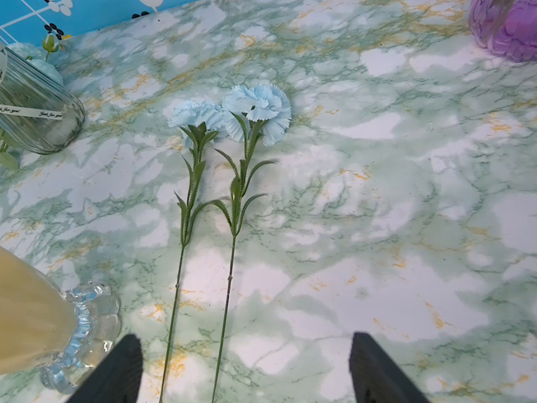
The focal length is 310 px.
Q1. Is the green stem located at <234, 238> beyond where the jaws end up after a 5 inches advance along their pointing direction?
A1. yes

